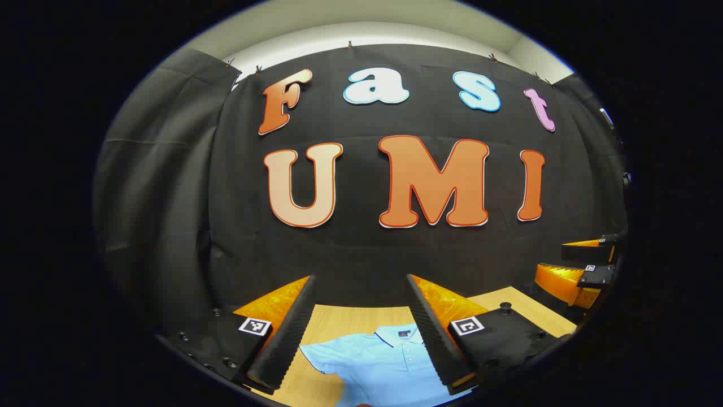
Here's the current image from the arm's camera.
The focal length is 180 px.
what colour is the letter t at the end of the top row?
The t is pink.
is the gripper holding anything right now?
No, the gripper's jaws are open and not holding anything.
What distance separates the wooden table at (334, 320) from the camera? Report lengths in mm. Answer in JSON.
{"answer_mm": 542}
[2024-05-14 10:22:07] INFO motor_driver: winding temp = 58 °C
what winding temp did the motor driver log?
The motor driver logged a winding temp of 58 °C.
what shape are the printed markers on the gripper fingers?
The markers are square.
